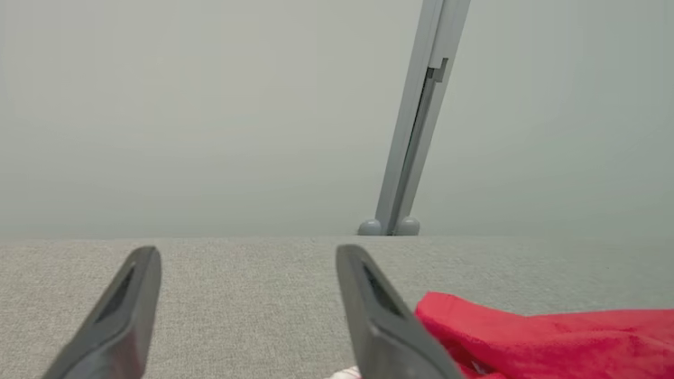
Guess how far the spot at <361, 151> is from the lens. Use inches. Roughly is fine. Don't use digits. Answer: Twenty-eight inches.
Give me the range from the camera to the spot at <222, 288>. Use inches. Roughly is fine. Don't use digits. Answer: Thirteen inches.
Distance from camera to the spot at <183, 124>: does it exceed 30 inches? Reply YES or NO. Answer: NO.
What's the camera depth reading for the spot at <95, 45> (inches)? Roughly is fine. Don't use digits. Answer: Twenty-one inches.
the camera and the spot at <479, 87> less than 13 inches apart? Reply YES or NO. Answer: NO.
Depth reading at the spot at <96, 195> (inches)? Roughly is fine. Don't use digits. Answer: Twenty-four inches.
